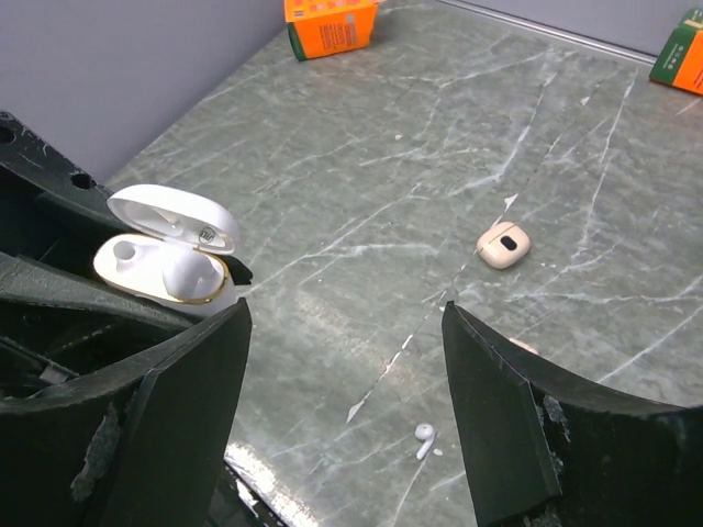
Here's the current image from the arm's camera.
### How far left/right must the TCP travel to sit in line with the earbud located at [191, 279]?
From here, 2.2 in to the left.

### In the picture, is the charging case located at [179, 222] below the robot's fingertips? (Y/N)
N.

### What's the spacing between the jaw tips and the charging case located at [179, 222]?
Estimated at 2.9 in.

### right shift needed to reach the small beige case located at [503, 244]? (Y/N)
Y

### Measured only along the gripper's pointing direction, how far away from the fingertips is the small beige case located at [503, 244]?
9.0 in ahead.

